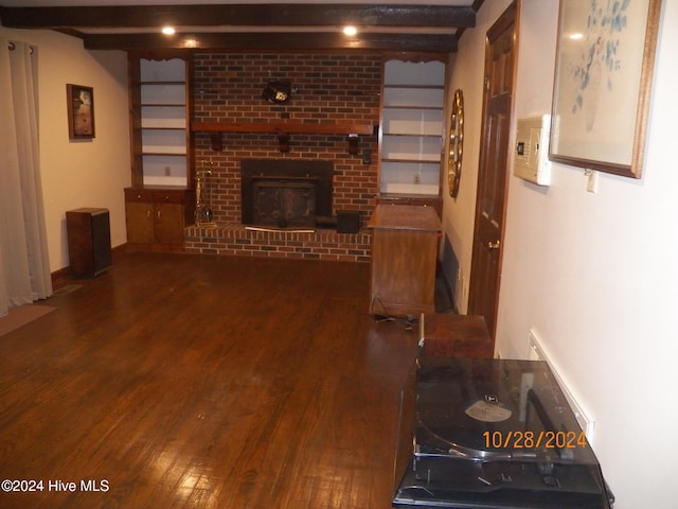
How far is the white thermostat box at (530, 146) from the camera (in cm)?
204.7
